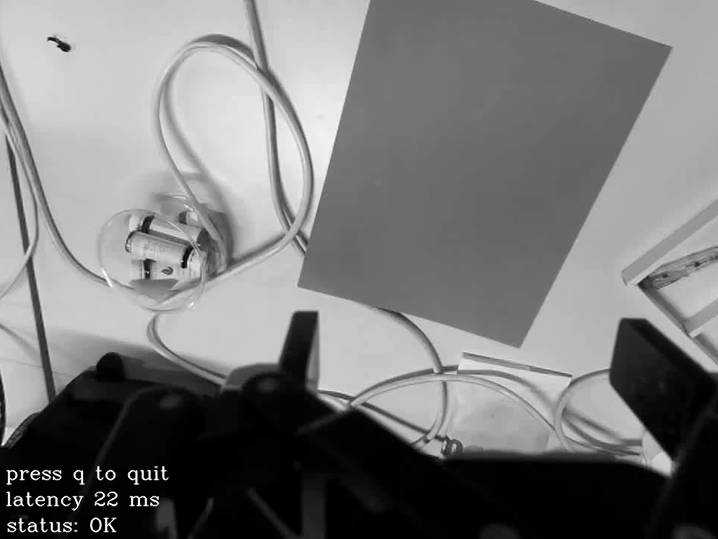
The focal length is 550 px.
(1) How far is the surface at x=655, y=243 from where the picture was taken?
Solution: 53.9 centimetres.
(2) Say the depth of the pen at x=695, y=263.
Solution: 53.2 centimetres.
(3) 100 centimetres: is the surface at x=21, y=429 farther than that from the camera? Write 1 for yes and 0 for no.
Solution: 0
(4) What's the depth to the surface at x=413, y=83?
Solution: 51.2 centimetres.
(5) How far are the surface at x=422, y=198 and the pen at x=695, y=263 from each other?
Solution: 27.3 centimetres.
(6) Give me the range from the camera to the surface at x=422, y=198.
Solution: 56.0 centimetres.
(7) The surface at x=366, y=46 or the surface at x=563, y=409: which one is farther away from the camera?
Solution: The surface at x=563, y=409.
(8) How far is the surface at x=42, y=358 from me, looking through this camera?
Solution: 75.2 centimetres.
